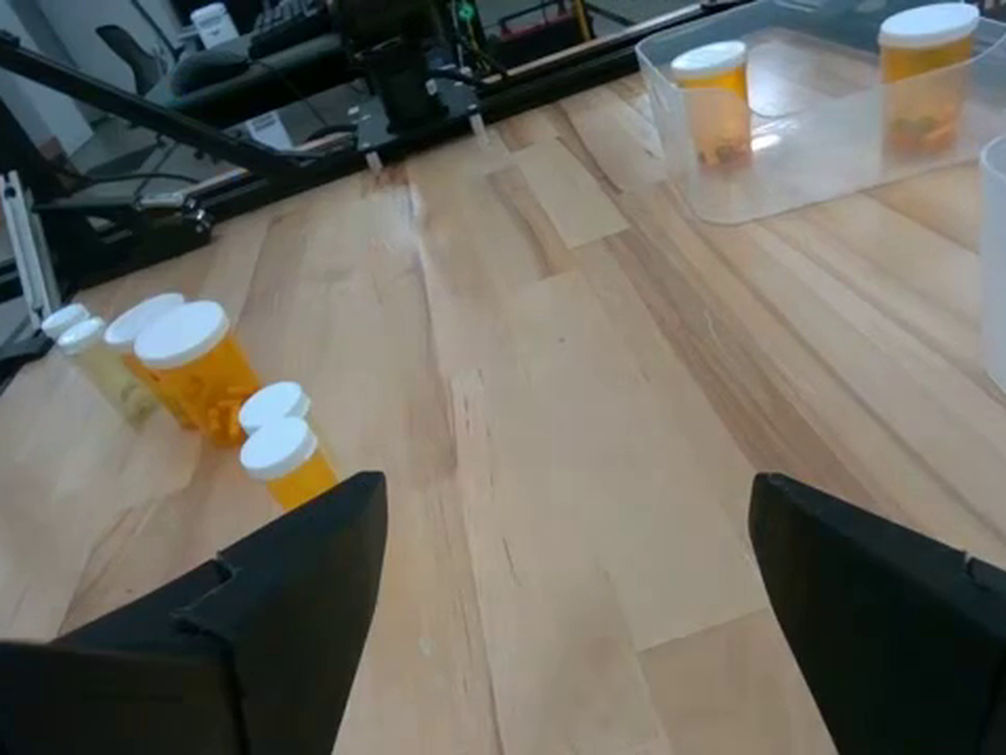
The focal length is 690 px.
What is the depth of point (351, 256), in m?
0.51
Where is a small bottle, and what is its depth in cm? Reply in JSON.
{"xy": [82, 344], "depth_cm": 38.8}
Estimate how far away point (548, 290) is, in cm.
39.3
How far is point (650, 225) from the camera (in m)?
0.42
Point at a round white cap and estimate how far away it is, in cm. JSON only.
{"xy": [189, 328], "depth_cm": 33.0}
